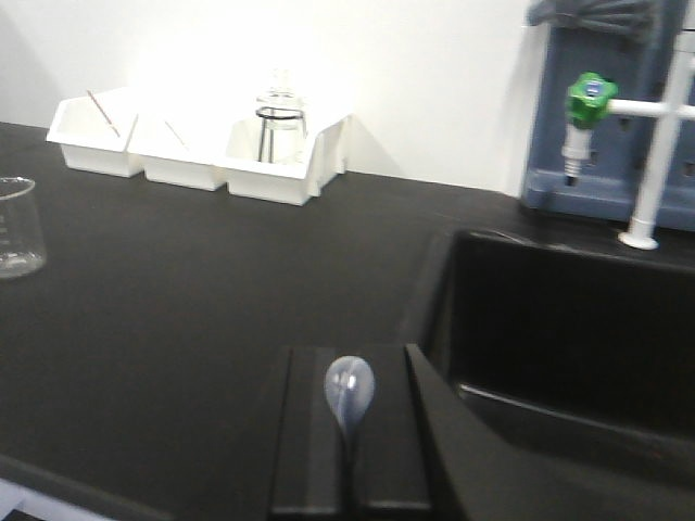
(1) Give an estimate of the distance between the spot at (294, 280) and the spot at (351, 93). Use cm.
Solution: The distance is about 46.0 cm.
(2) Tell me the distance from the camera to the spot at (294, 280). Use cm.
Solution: I'd say 63.9 cm.
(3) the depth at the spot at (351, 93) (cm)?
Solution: 96.6 cm, roughly.
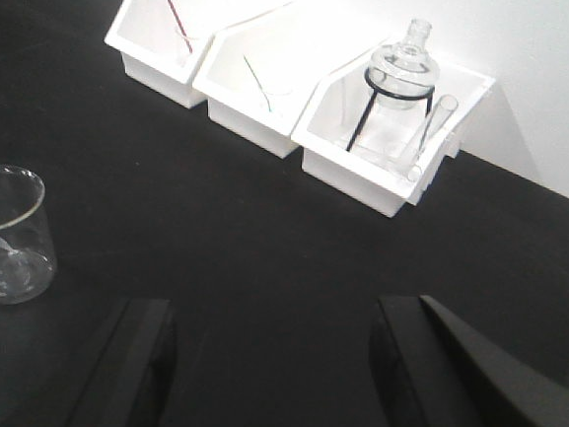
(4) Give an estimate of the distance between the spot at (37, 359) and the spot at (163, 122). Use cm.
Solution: The distance is about 35.3 cm.
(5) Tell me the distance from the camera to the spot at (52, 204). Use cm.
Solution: I'd say 51.7 cm.
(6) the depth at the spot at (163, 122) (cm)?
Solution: 65.0 cm, roughly.
